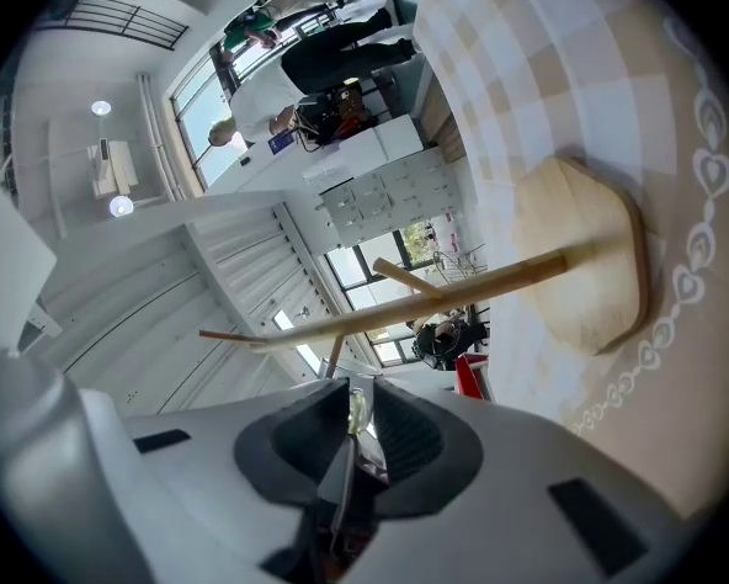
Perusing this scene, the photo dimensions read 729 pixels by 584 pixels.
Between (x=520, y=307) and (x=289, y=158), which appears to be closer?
(x=520, y=307)

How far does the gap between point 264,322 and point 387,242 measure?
2.533 metres

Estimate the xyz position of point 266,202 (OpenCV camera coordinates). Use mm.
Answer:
(-1531, -1401, 2539)

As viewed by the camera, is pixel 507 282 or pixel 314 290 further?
pixel 314 290

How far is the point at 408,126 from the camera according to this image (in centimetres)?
186.2

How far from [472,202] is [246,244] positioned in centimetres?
304.4

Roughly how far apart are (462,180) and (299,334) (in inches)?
104.04

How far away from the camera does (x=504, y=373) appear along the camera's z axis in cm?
35.1

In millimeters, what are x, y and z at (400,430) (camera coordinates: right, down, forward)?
(18, 68, 79)

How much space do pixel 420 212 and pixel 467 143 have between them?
2.503 m

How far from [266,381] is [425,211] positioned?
10.110 ft

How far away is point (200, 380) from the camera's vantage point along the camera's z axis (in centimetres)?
130.2

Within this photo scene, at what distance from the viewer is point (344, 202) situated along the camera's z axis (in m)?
2.519

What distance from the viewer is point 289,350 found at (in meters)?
2.565

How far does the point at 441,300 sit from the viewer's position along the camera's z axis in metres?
0.137

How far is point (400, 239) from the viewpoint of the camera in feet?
11.130

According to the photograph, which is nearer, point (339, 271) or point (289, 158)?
point (289, 158)

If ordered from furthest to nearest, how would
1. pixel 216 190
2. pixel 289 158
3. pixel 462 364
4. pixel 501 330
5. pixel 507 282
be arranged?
1. pixel 216 190
2. pixel 289 158
3. pixel 462 364
4. pixel 501 330
5. pixel 507 282

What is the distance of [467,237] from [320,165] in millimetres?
2419

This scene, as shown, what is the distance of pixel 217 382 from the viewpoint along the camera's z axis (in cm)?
145.6

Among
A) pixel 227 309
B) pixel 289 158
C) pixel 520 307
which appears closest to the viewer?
pixel 520 307

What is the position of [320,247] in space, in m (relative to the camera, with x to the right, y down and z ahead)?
(-0.828, -0.854, 3.411)

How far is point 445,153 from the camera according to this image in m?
1.887
